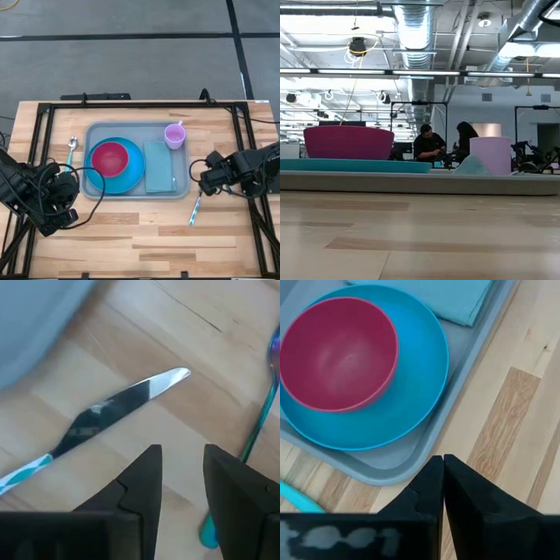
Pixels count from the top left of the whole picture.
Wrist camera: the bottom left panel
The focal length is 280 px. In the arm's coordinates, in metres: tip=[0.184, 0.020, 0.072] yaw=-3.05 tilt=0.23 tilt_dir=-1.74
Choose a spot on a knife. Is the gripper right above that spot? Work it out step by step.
Knife: pixel (82, 430)
Where the gripper would land: (164, 415)
Offset right in the picture ≈ -0.057 m
Offset up in the picture ≈ -0.009 m
Picture right, in the arm's axes = (cos(yaw), sin(yaw)) = (cos(-3.05), sin(-3.05)) = (-0.996, -0.091)
Picture up, in the arm's axes = (-sin(yaw), cos(yaw)) = (0.091, -0.996)
Move = offset right · picture right + offset up · picture up = -0.057 · (-0.996, -0.091) + (-0.009) · (0.091, -0.996) = (0.056, 0.014) m
Target = tip + move = (0.184, 0.020) + (0.056, 0.014) = (0.240, 0.034) m
Distance to move = √(0.056² + 0.014²) = 0.058 m
Lined up (within 0.02 m)? 0.058 ≥ 0.02, so no
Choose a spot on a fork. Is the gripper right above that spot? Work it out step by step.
Fork: pixel (277, 370)
Where the gripper would land: (164, 415)
Offset right in the picture ≈ 0.083 m
Offset up in the picture ≈ 0.032 m
Picture right, in the arm's axes = (cos(yaw), sin(yaw)) = (cos(-3.05), sin(-3.05)) = (-0.996, -0.091)
Picture up, in the arm's axes = (-sin(yaw), cos(yaw)) = (0.091, -0.996)
Move = offset right · picture right + offset up · picture up = 0.083 · (-0.996, -0.091) + 0.032 · (0.091, -0.996) = (-0.080, -0.039) m
Target = tip + move = (0.184, 0.020) + (-0.080, -0.039) = (0.104, -0.019) m
Distance to move = √((-0.080)² + (-0.039)²) = 0.089 m
Lined up (within 0.02 m)? 0.089 ≥ 0.02, so no
